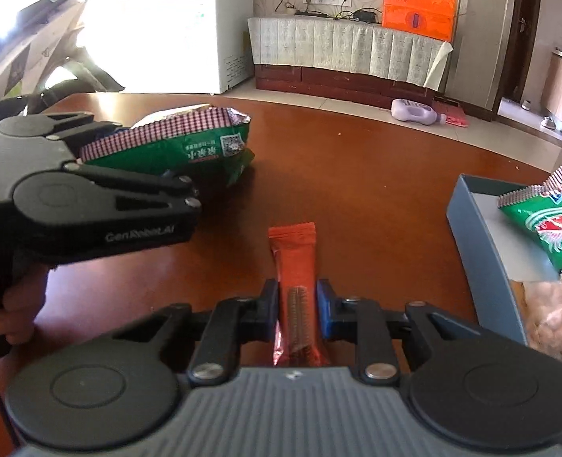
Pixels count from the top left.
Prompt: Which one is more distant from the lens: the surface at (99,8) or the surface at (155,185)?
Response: the surface at (99,8)

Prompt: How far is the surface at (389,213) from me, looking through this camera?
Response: about 0.23 meters

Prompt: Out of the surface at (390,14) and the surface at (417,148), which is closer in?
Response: the surface at (417,148)

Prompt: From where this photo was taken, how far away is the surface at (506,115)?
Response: about 1.84 meters

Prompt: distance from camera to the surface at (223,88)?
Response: about 1.75 meters

